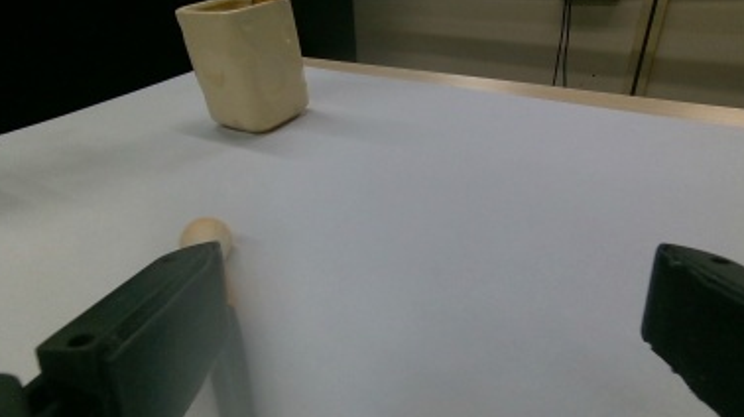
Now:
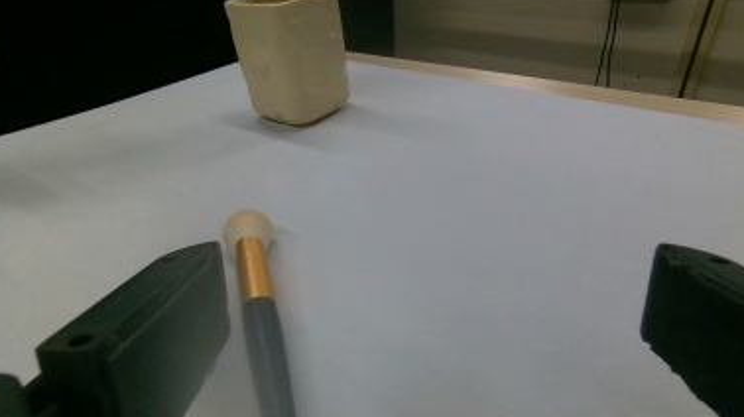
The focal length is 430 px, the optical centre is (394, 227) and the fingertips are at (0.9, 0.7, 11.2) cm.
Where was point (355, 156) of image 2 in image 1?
[315, 161]
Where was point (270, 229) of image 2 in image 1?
[229, 237]
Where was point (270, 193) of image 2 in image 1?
[230, 201]
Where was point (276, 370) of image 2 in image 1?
[239, 377]
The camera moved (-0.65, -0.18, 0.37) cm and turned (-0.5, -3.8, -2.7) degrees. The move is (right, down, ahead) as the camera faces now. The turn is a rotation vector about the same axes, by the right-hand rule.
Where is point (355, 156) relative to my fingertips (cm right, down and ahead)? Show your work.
Match in image 1: (315, 161)
Lens distortion: small
Without the rotation = (315, 161) rotated by (0.5, 3.8, 2.7) degrees = (347, 155)
Shift in x = 347 - 355 = -8 px, too small to triangulate
Depth by eye ~ 35.1 cm
Right of the camera = (x - centre x) * depth / focal length = (355 - 394) * 35.1 / 430 = -3.2 cm
Down from the camera = (y - centre y) * depth / focal length = (156 - 227) * 35.1 / 430 = -5.8 cm
Offset = (right, down, depth) - fingertips = (-3.2, -5.8, 35.1) - (0.9, 0.7, 11.2) = (-4.1, -6.5, 23.9) cm
Is that point where the fingertips would close? no
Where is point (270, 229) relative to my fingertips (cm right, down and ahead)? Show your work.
Match in image 1: (229, 237)
Lens distortion: small
Without the rotation = (229, 237) rotated by (0.5, 3.8, 2.7) degrees = (261, 226)
Shift in x = 261 - 270 = -9 px, too small to triangulate
Depth by eye ~ 25.8 cm
Right of the camera = (x - centre x) * depth / focal length = (270 - 394) * 25.8 / 430 = -7.4 cm
Down from the camera = (y - centre y) * depth / focal length = (229 - 227) * 25.8 / 430 = 0.1 cm
Offset = (right, down, depth) - fingertips = (-7.4, 0.1, 25.8) - (0.9, 0.7, 11.2) = (-8.3, -0.6, 14.6) cm
Is that point where the fingertips would close? no
